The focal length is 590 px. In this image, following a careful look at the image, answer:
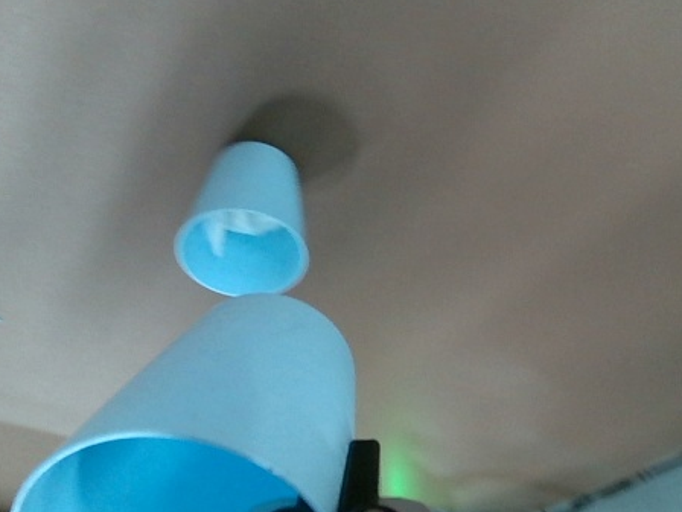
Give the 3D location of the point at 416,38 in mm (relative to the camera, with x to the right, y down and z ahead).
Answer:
(46, -130, 350)

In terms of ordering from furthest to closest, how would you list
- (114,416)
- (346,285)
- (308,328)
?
1. (346,285)
2. (308,328)
3. (114,416)

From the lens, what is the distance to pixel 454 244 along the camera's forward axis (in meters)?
0.472

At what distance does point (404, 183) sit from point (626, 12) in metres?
0.179

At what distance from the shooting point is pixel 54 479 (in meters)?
0.136

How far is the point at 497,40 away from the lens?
34.9cm

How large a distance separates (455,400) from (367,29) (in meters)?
0.435

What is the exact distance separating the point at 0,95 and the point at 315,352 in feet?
1.073

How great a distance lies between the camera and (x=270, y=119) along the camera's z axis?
389 millimetres

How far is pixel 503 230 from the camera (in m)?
0.461

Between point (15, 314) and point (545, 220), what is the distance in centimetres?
46.0

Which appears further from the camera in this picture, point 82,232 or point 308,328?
point 82,232

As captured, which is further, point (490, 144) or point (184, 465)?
point (490, 144)

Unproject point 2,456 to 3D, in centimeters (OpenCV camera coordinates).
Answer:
(-40.4, 24.0, 73.5)

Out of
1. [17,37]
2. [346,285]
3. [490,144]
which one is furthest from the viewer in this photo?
[346,285]

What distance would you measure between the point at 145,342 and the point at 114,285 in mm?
79

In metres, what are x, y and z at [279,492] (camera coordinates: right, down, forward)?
(-0.019, 0.073, 0.182)

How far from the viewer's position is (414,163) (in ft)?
1.363

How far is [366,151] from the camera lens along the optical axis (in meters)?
0.408

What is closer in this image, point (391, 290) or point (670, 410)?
point (391, 290)

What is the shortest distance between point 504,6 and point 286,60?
0.133 meters

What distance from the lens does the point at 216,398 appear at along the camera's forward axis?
125 millimetres

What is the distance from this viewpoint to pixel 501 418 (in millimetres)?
676
